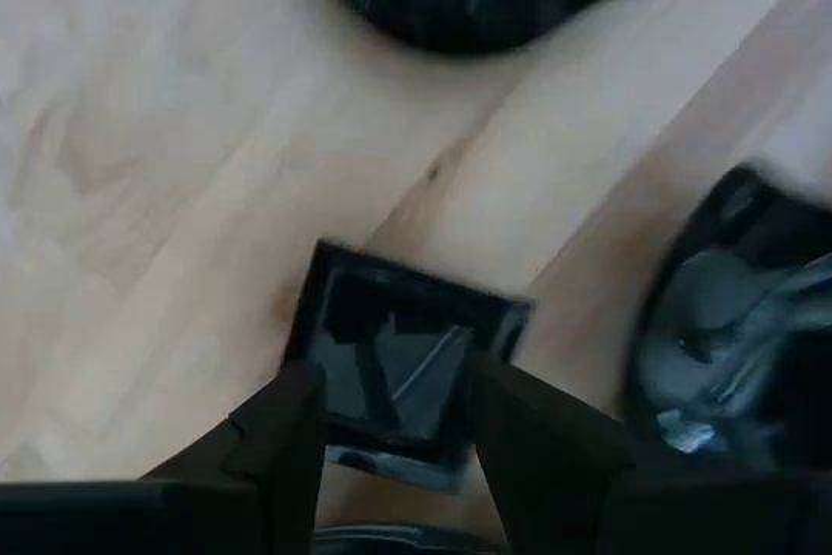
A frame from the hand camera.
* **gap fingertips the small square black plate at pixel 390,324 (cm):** 2.9
